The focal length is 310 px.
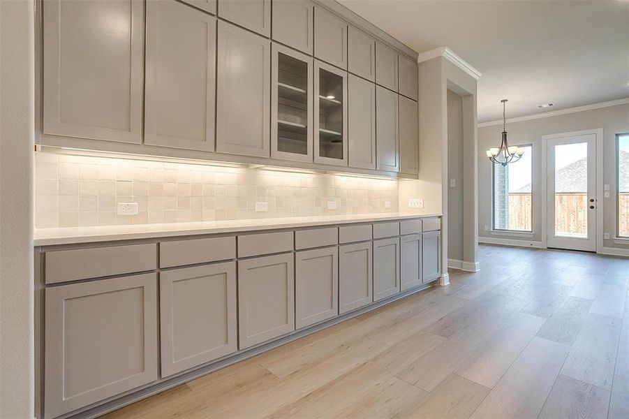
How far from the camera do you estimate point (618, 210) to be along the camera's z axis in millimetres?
5852

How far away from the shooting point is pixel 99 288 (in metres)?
1.50

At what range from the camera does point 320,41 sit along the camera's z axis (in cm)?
286

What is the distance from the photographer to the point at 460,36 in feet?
11.9

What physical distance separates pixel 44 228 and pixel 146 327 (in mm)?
861

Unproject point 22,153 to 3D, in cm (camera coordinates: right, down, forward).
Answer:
(-111, -21, 117)

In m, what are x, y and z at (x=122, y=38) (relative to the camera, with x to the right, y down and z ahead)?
(-1.10, -0.98, 1.78)

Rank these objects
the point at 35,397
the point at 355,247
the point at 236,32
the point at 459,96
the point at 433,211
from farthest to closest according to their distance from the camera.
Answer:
1. the point at 459,96
2. the point at 433,211
3. the point at 355,247
4. the point at 236,32
5. the point at 35,397

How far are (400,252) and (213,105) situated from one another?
2.29m

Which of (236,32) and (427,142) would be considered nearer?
(236,32)

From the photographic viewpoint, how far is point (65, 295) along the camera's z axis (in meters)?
1.42

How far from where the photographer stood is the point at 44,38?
5.09ft

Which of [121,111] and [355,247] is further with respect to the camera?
[355,247]

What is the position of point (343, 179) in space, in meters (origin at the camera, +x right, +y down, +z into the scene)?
(0.34, -0.34, 3.54)

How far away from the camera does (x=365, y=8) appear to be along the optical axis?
3074 mm

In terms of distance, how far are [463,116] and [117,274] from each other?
4809 millimetres

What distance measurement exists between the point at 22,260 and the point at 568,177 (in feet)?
27.3

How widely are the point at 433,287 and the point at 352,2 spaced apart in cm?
330

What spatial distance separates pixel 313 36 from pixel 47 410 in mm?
3078

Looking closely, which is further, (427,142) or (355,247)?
(427,142)

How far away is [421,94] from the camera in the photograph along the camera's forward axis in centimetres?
409

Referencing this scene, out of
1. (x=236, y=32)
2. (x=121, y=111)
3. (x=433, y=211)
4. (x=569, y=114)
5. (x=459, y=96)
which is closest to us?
(x=121, y=111)

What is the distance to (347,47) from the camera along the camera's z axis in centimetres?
313
